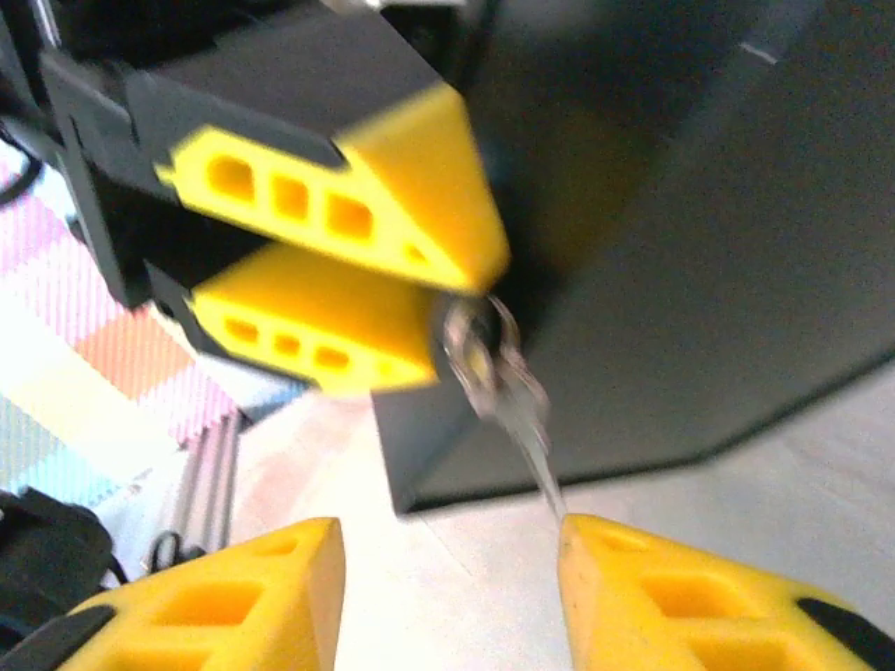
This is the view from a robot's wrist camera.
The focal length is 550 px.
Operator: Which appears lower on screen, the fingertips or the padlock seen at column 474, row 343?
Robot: the fingertips
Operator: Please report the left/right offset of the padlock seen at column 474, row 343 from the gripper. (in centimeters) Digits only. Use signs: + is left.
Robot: -0.6
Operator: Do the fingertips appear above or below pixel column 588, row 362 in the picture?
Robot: below
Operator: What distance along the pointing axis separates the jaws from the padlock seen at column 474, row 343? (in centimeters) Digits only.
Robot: 3.8
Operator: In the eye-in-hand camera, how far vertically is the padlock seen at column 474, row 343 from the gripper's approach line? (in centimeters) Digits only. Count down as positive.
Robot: -1.9
